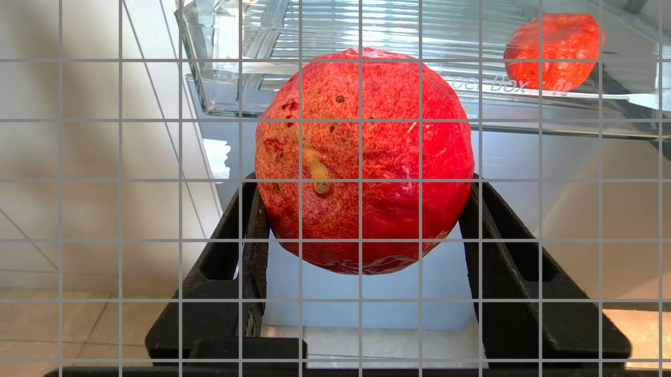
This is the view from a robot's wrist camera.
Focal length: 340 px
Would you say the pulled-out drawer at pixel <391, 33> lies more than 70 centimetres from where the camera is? no
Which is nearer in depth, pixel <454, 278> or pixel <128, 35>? pixel <128, 35>
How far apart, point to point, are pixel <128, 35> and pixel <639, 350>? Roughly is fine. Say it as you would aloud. one hundred forty-nine centimetres
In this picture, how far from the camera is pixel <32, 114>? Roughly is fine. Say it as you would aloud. sixty-one centimetres
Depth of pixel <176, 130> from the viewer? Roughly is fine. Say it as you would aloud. sixty-two centimetres
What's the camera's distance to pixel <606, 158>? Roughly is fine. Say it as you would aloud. sixty centimetres
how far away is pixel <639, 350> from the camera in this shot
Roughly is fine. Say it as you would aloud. one hundred centimetres
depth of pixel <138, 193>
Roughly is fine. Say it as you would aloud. seventy-four centimetres
